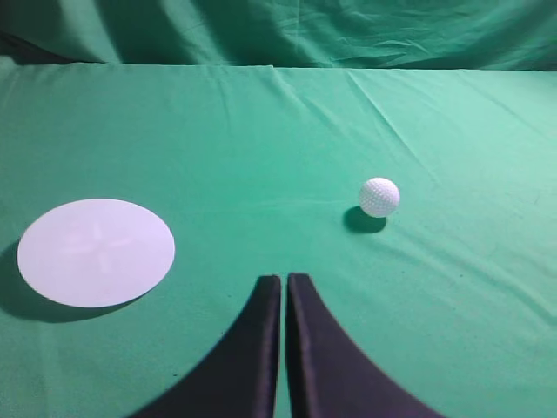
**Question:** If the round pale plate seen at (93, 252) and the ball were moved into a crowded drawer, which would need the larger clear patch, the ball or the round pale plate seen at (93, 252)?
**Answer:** The round pale plate.

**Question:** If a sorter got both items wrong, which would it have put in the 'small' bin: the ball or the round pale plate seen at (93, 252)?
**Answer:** The round pale plate.

